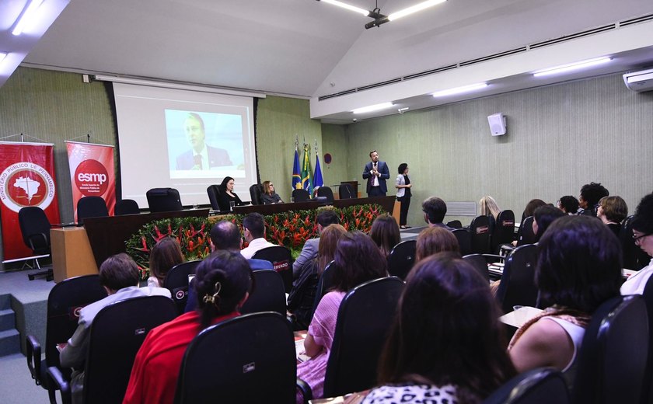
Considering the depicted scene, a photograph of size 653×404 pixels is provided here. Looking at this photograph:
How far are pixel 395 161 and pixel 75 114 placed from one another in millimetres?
6817

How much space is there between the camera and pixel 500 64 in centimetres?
697

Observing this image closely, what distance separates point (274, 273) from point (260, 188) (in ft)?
16.6

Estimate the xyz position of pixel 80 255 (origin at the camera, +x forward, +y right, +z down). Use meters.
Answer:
(4.27, -2.51, 0.55)

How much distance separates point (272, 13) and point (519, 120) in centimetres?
506

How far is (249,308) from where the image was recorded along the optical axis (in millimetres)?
2148

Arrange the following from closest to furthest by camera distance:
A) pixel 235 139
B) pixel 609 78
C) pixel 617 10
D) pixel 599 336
pixel 599 336 → pixel 617 10 → pixel 609 78 → pixel 235 139

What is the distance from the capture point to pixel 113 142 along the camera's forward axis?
7.16 meters

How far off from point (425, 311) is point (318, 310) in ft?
3.10

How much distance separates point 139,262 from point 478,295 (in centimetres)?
433

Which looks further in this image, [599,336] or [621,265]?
[621,265]

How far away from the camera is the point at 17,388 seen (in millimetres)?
3008

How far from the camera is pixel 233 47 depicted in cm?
764

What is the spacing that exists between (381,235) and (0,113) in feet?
20.2

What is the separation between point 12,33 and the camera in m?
4.07

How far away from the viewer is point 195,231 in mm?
4730

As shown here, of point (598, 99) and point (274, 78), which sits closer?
point (598, 99)

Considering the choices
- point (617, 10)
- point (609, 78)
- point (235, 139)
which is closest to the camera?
point (617, 10)

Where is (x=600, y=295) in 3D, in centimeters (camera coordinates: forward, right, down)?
(117, 76, 26)

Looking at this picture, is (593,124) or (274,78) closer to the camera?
(593,124)

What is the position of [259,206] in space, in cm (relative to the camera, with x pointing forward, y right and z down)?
(536, -86, 5)

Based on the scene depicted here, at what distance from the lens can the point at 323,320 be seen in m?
1.67

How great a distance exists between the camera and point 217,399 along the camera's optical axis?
1205 mm
